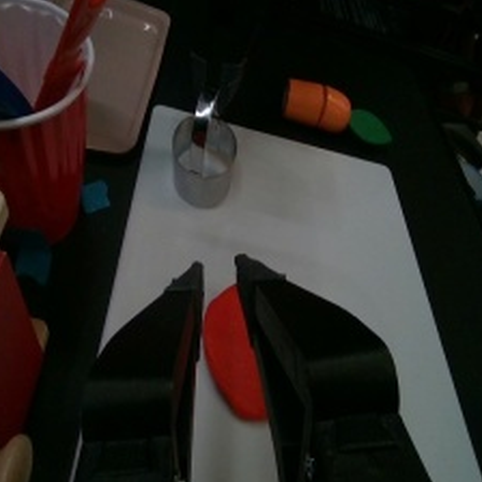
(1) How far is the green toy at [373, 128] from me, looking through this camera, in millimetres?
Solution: Looks like 391 millimetres.
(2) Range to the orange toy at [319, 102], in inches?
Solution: Estimated at 14.3 inches.
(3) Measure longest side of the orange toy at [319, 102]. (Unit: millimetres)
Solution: My estimate is 73 millimetres.
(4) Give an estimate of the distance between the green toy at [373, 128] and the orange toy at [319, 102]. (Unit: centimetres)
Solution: Looks like 7.9 centimetres.
